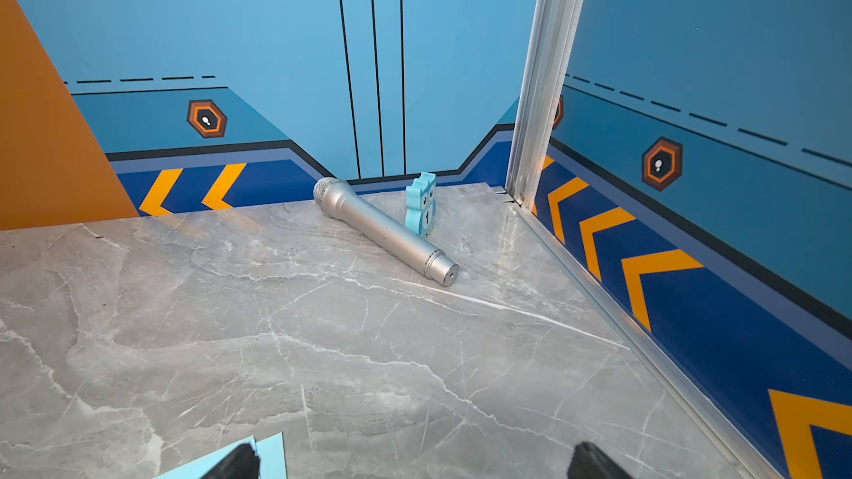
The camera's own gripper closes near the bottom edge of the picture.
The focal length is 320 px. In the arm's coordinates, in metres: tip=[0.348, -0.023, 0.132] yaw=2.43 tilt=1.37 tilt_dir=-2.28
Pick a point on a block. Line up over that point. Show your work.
Block: pixel (423, 204)
Where the gripper would land: below the image
Gap right in the image ≈ 0.006 m
Gap up in the image ≈ 0.297 m
Image right, in the arm's axes = (cos(yaw), sin(yaw)) = (cos(2.43), sin(2.43)) = (-0.757, 0.653)
Image up, in the arm's axes = (-sin(yaw), cos(yaw)) = (-0.653, -0.757)
Move = gap right · image right + gap up · image up = 0.006 · (-0.757, 0.653) + 0.297 · (-0.653, -0.757) = (-0.198, -0.221) m
Target = tip + move = (0.348, -0.023) + (-0.198, -0.221) = (0.150, -0.244) m
Length of the move = √((-0.198)² + (-0.221)²) = 0.297 m
Lined up before moving (within 0.02 m)? 0.297 ≥ 0.02, so no
